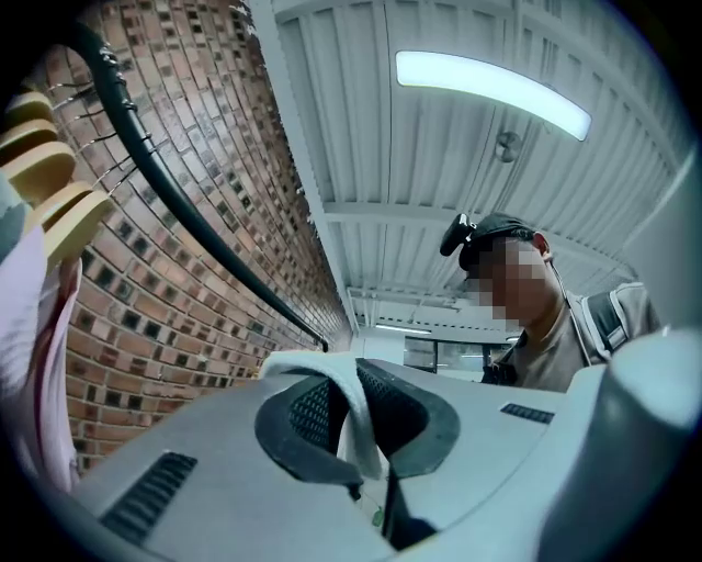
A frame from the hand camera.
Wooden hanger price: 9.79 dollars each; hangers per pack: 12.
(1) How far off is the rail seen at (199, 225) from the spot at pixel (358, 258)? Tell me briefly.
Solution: Roughly 2.28 m.
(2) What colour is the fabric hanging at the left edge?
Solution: Pale pink
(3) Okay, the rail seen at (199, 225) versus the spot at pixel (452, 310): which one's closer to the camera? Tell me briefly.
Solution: The rail seen at (199, 225) is nearer.
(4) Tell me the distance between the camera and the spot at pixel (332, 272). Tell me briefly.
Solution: Around 2.00 m.
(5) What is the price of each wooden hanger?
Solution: Each wooden hanger costs 9.79 dollars.
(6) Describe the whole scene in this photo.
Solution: A wide fisheye view looks up past a grey gripper towards a white ribbed ceiling with a long bright light. On the left, hangers and pink fabric are beside a brick wall with a dark rail running along it. On the right, a person with a device strapped to their head leans into view, their face blurred out.
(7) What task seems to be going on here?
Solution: Someone seems to be handling clothes or hangers at a clothes rack with the gripper.
